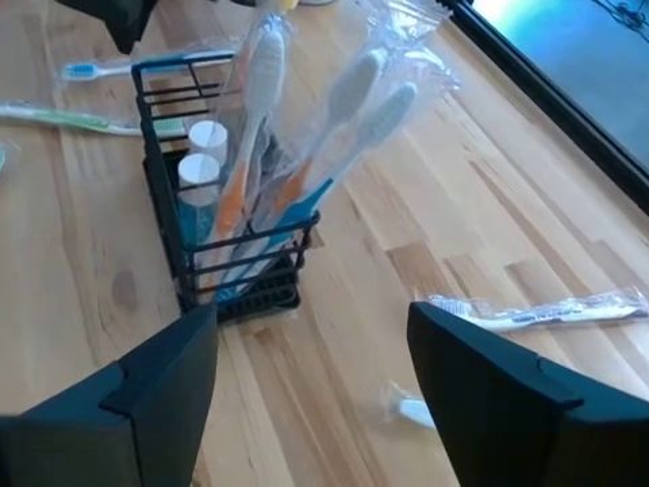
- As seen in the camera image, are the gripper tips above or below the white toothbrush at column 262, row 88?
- below
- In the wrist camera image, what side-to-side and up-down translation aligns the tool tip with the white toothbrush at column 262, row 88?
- 1.7 centimeters left / 5.2 centimeters up
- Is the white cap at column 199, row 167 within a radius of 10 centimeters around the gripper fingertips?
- nope
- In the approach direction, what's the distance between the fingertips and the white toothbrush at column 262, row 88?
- around 8.3 centimeters
